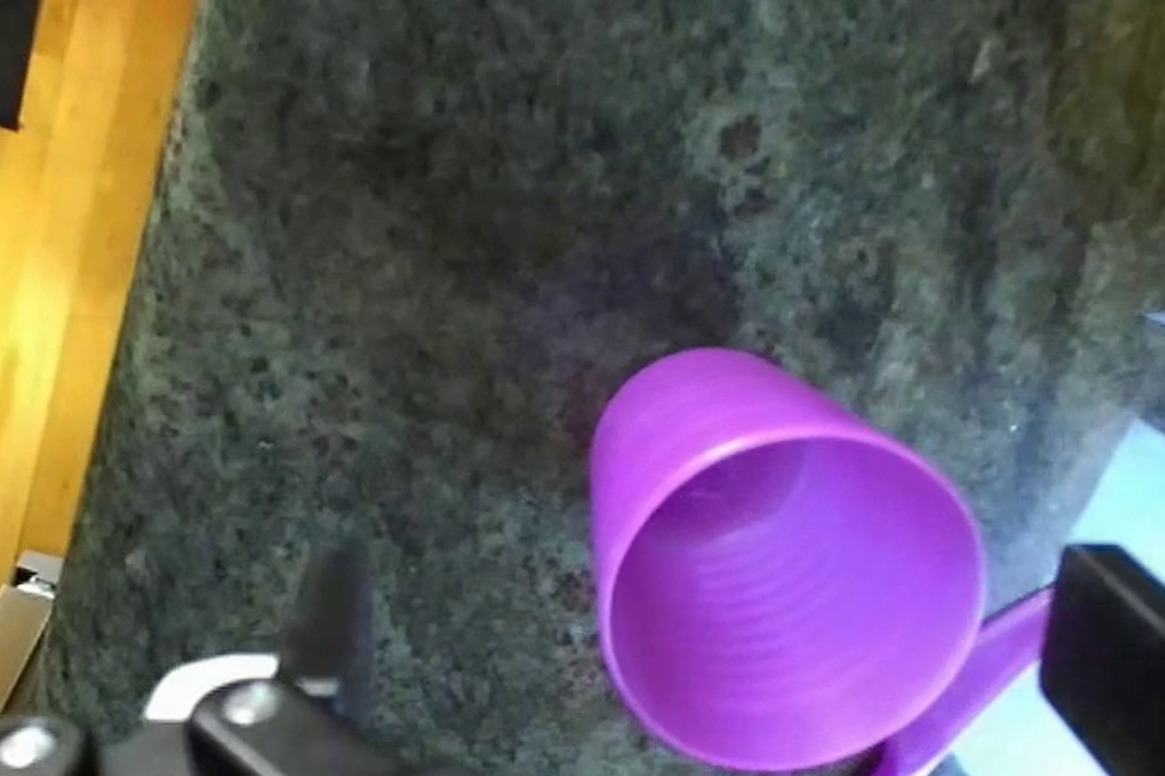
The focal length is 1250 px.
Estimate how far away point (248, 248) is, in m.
0.30
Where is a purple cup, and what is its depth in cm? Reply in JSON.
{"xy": [790, 575], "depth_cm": 30.8}
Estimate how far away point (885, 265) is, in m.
0.31
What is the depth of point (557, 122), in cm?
29.0
